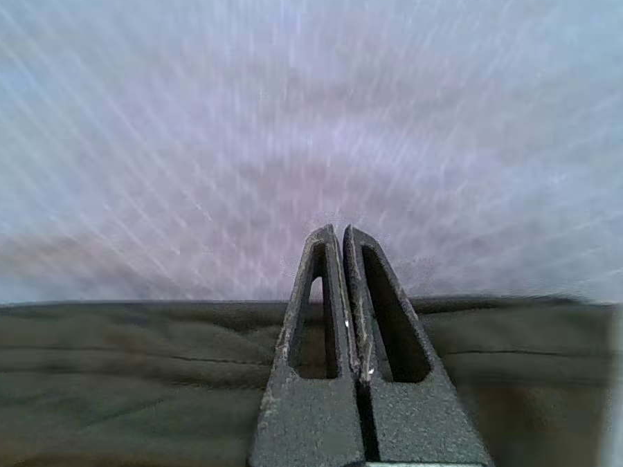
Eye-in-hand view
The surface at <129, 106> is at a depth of 14.8 centimetres.
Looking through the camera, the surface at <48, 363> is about 13.7 centimetres away.
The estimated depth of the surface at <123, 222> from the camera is 14.7 centimetres.
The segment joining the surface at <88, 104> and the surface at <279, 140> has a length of 6.6 centimetres.
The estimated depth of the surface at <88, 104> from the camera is 14.9 centimetres.
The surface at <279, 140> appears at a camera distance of 14.5 centimetres.
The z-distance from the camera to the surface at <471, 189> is 14.0 centimetres.
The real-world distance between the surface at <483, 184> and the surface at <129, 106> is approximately 11.8 centimetres.
